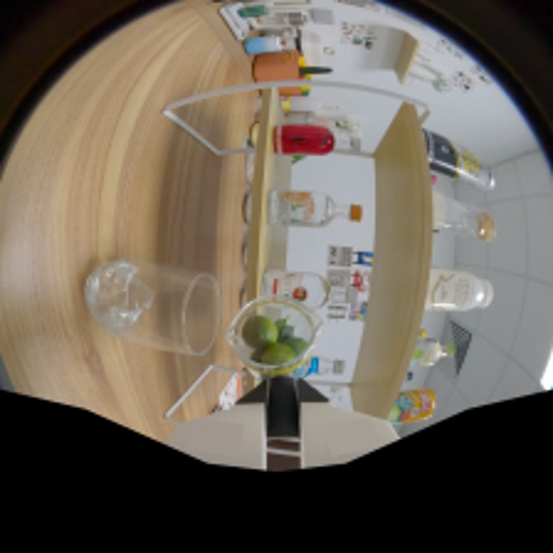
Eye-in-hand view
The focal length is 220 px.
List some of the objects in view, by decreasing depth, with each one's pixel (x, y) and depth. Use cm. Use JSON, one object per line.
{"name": "clear glass bottle", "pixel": [295, 117], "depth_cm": 55.1}
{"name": "white bottle", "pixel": [297, 102], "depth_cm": 53.9}
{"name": "clear glass bottle", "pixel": [312, 290], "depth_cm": 20.9}
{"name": "clear glass bottle", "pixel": [302, 208], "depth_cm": 20.3}
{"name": "clear glass bottle", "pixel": [428, 351], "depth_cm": 20.3}
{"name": "red bottle", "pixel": [287, 139], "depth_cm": 20.1}
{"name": "clear drinking glass", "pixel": [176, 309], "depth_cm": 12.1}

